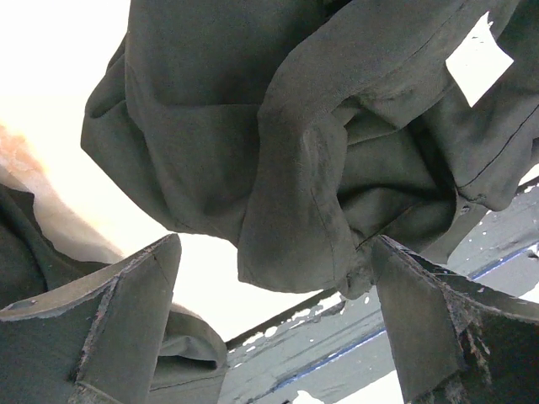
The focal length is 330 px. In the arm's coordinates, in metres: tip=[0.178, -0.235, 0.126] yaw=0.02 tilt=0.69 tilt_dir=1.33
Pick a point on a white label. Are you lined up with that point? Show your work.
White label: at (477, 62)
Spot straight below the gripper: (269, 234)
Gap right in the picture ≈ 0.099 m
Gap up in the picture ≈ 0.081 m
Picture right, in the arm's axes = (cos(yaw), sin(yaw)) = (cos(0.02), sin(0.02)) = (1.000, 0.020)
Picture up, in the arm's axes = (-sin(yaw), cos(yaw)) = (-0.020, 1.000)
Move = gap right * picture right + gap up * picture up = 0.099 * (1.000, 0.020) + 0.081 * (-0.020, 1.000) = (0.097, 0.083) m
Target = tip + move = (0.178, -0.235) + (0.097, 0.083) = (0.275, -0.152) m
Length of the move = sqrt(0.097^2 + 0.083^2) = 0.128 m
Lined up (within 0.02 m)? 0.128 >= 0.02, so no
